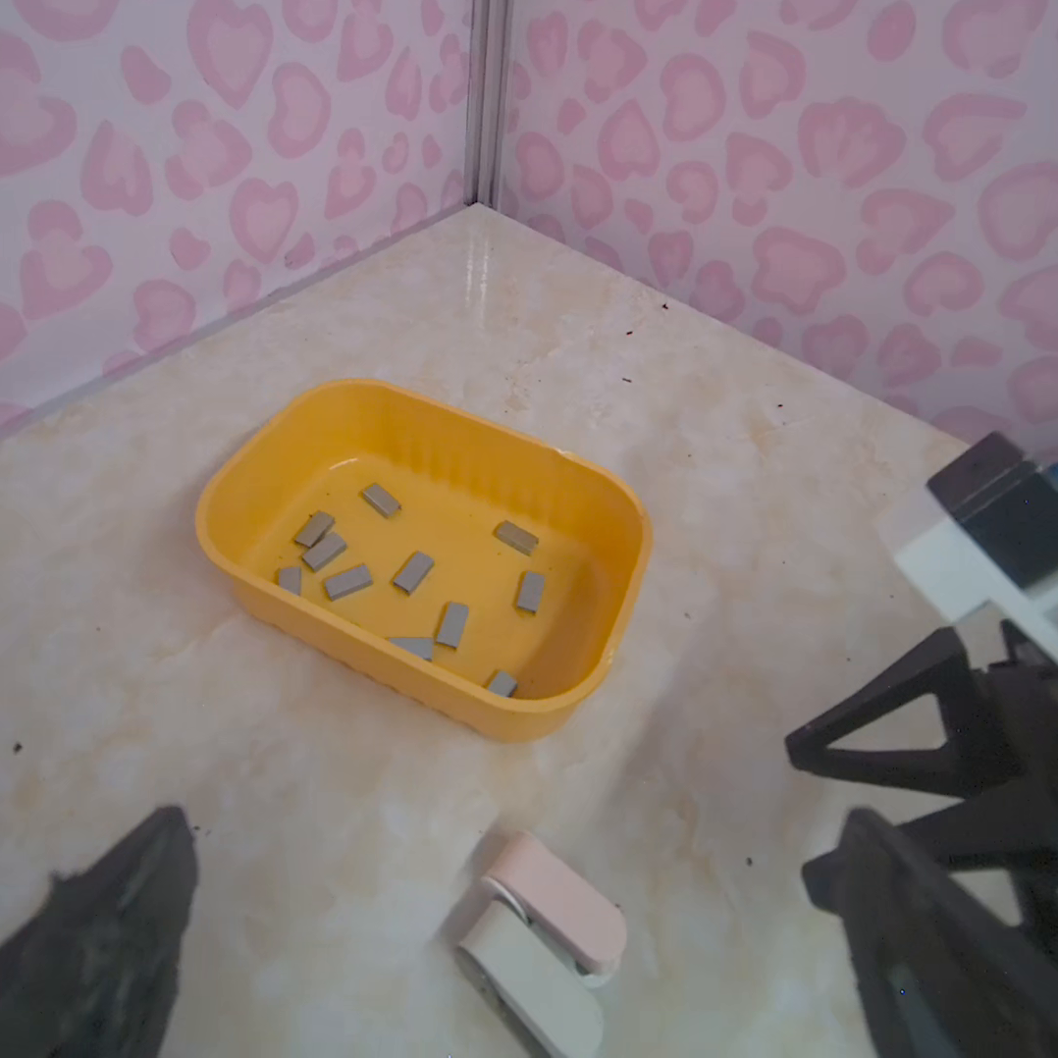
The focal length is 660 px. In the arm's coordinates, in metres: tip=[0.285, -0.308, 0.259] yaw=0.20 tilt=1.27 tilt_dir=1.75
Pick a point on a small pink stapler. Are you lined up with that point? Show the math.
Small pink stapler: at (543, 941)
Where the gripper would land if lowered vertically: below the image
Offset right in the image ≈ 0.039 m
Offset up in the image ≈ 0.039 m
Image right, in the arm's axes = (cos(yaw), sin(yaw)) = (cos(0.20), sin(0.20)) = (0.980, 0.199)
Image up, in the arm's axes = (-sin(yaw), cos(yaw)) = (-0.199, 0.980)
Move = offset right × image right + offset up × image up = 0.039 × (0.980, 0.199) + 0.039 × (-0.199, 0.980) = (0.030, 0.046) m
New position = tip + move = (0.285, -0.308) + (0.030, 0.046) = (0.315, -0.262) m
Distance to move = √(0.030² + 0.046²) = 0.055 m
Lined up (within 0.02 m)? 0.055 ≥ 0.02, so no
